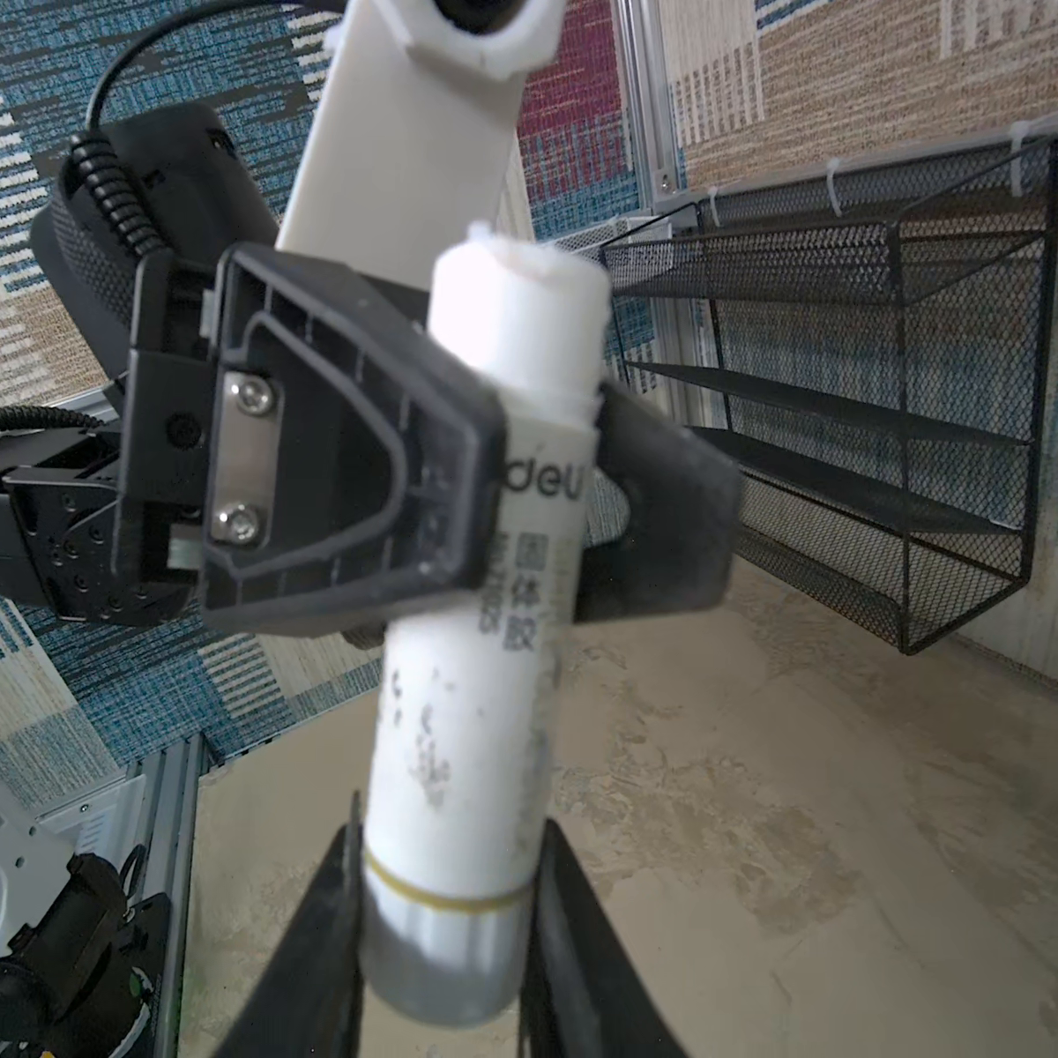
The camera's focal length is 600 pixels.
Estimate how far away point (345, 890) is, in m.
0.076
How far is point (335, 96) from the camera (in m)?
0.118
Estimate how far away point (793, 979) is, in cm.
36.4
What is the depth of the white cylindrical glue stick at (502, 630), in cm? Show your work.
Real span ≈ 1.9 cm
Edges: (404, 618), (562, 638)
Span in pixels = sqrt((562 - 404)^2 + (638 - 618)^2) = 159 px
Depth = focal length * real span / span in pixels = 600 * 1.9 / 159 = 7.2 cm
